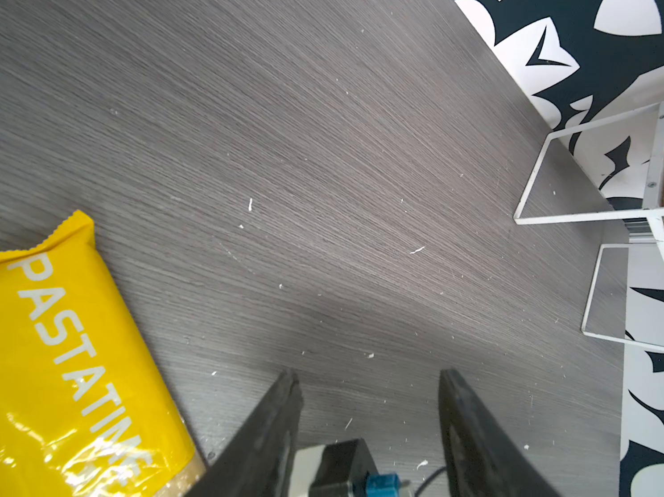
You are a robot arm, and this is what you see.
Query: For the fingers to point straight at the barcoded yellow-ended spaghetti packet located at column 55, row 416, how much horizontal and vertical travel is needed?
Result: left: 15.8 cm and down: 6.5 cm
